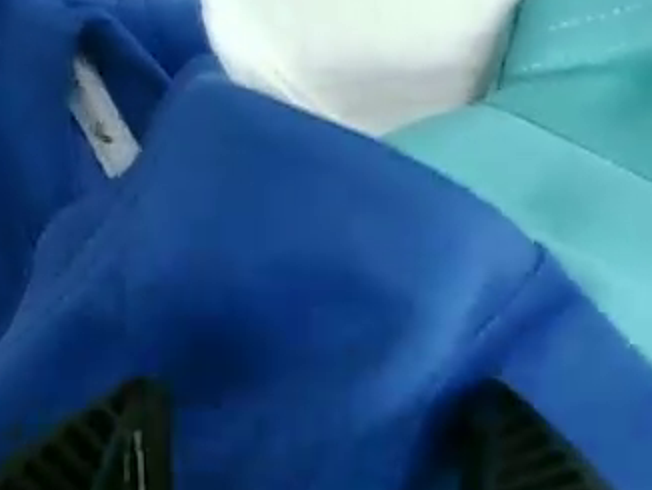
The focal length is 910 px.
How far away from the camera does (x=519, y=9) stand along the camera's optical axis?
18.3 centimetres

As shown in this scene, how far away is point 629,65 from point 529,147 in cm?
2.8

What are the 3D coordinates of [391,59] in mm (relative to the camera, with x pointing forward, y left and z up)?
(189, -13, 38)

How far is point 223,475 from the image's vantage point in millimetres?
131

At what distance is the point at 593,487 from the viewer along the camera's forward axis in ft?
0.351

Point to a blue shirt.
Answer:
[235, 303]

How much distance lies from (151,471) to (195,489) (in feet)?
0.041

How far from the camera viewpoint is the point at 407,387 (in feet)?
0.408

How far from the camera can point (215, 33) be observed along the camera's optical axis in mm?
191

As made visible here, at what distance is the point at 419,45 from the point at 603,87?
0.035 meters

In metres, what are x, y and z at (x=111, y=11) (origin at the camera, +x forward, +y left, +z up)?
(0.173, 0.041, 0.045)

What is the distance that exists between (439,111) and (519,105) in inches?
0.70

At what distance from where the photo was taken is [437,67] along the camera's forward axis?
0.620 feet

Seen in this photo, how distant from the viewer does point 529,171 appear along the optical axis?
6.59 inches

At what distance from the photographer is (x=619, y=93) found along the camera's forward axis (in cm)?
18.2
